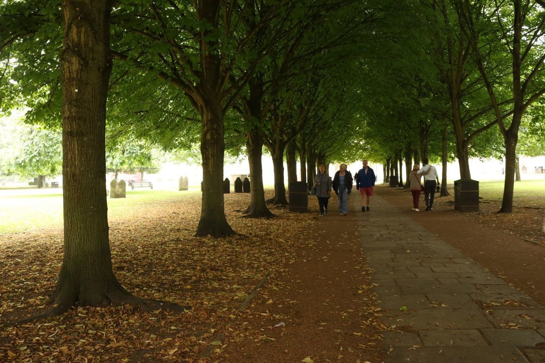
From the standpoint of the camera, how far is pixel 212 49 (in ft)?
30.8

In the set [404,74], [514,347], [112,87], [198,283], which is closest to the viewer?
[514,347]

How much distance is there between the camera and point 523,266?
7525mm

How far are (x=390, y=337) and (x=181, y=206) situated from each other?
1925cm

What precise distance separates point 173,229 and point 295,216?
5029 mm

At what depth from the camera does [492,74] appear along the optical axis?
66.7 ft

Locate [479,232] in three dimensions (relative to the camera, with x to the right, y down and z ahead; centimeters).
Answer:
(525, 129, 1172)

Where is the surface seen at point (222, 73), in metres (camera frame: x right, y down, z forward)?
(-1.22, -2.62, 11.26)

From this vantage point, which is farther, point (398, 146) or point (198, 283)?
point (398, 146)

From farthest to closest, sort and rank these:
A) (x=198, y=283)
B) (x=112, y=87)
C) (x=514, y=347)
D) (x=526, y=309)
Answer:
(x=112, y=87) > (x=198, y=283) > (x=526, y=309) > (x=514, y=347)

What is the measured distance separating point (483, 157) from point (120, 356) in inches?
1476

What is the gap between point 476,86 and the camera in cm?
2192

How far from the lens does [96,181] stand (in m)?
5.52

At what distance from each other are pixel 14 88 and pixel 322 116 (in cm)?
1523

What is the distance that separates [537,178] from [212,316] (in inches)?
2391

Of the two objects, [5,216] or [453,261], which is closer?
[453,261]

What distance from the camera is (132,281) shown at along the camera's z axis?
7.02 m

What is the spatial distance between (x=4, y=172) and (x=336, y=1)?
161 ft

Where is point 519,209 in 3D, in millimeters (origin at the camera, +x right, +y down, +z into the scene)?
(8786, 998, 16356)

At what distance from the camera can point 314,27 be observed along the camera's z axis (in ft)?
43.3

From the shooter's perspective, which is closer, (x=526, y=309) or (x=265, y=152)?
(x=526, y=309)

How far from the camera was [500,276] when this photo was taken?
6948 mm

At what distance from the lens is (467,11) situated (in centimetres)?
1540
